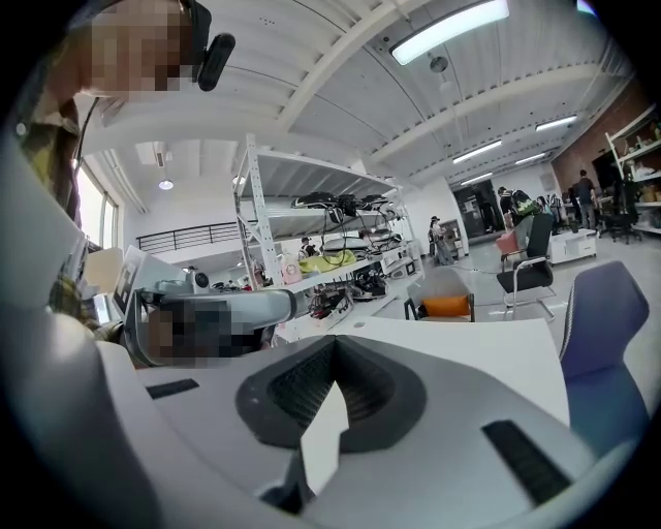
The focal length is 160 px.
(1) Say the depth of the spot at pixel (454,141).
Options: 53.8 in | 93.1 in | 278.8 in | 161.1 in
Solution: 93.1 in
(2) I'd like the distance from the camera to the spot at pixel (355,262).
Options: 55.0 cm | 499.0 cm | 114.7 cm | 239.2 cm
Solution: 114.7 cm
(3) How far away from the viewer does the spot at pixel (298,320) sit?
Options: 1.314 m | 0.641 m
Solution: 1.314 m
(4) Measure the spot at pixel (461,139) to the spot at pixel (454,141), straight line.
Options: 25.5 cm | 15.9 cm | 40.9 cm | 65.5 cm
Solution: 15.9 cm
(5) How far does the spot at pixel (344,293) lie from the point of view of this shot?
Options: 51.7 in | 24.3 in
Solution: 51.7 in
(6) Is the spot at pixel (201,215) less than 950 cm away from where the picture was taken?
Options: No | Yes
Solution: Yes
